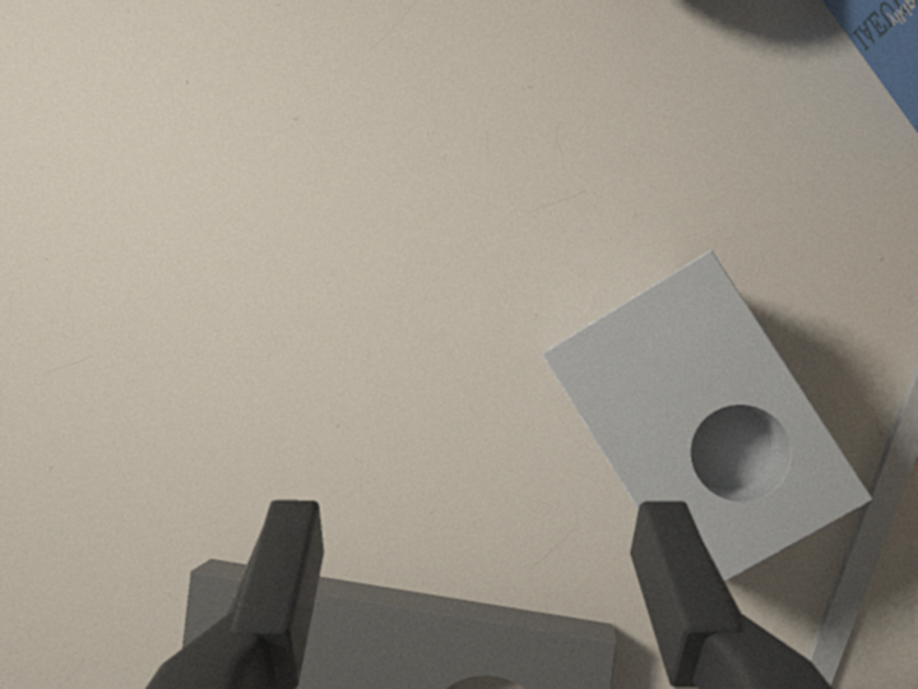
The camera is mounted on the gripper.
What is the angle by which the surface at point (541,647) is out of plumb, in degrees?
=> 90
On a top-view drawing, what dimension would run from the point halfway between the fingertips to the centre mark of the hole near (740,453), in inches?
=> 3
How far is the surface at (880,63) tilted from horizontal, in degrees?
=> 90
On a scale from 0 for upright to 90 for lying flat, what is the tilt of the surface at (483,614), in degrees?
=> 1
